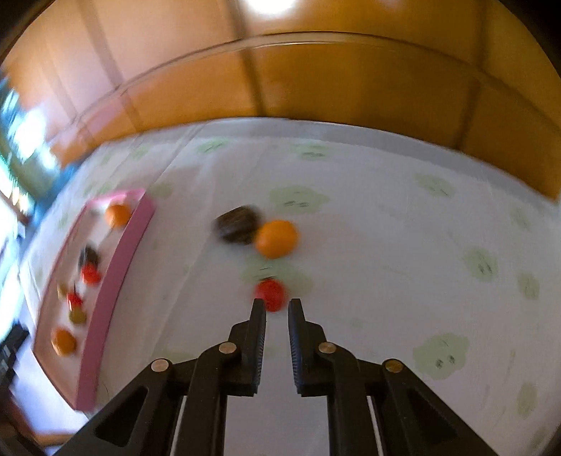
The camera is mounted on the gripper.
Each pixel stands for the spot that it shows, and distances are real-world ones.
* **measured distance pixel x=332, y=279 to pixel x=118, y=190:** 15.6 in
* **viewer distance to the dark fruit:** 8.0 in
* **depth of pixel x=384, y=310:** 6.5 in
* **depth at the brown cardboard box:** Not in the image
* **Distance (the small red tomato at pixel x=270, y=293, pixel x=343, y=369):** 4.5 in
